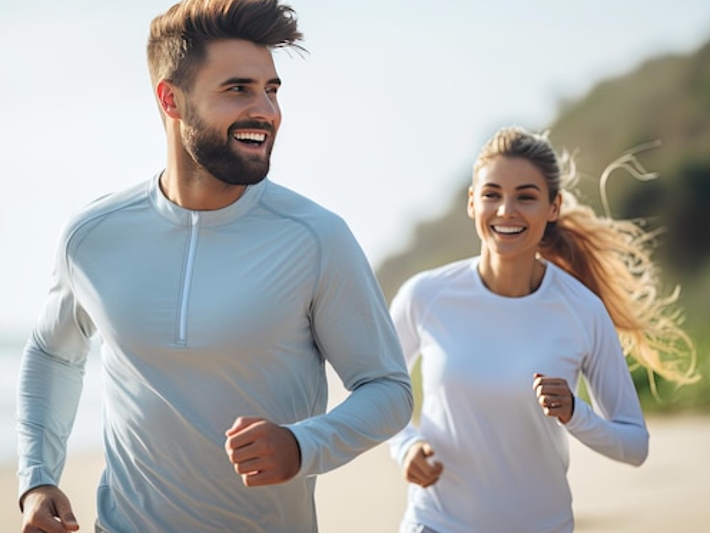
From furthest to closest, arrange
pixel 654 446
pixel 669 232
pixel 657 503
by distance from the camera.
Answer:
pixel 669 232, pixel 654 446, pixel 657 503

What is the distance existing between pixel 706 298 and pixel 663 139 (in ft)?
12.6

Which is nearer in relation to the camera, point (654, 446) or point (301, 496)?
point (301, 496)

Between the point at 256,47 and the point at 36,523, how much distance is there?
1.17 meters

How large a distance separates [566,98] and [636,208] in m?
6.14

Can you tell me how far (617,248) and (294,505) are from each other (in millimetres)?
2732

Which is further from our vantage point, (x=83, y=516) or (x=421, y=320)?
(x=83, y=516)

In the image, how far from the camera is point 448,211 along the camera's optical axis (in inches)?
1044

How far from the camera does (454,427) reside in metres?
4.67

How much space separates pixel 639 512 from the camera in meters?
8.70

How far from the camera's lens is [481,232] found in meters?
4.99

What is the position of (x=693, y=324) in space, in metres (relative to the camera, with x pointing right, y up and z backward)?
(3.62, -0.62, -15.96)

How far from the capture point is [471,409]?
4.65m

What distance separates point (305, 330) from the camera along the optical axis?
129 inches

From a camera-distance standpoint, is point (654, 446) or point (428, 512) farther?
point (654, 446)

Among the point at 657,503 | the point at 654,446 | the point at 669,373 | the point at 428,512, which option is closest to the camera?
the point at 428,512

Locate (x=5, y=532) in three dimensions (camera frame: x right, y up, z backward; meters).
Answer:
(-2.48, -1.88, -10.59)

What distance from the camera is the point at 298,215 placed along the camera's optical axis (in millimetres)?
3368

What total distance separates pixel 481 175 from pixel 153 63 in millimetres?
1761

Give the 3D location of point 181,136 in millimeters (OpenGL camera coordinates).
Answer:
(-407, 304, -3500)

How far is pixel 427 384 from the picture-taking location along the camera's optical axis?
15.8 ft

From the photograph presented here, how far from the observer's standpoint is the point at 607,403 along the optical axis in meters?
4.77

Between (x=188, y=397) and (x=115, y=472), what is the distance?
296 mm
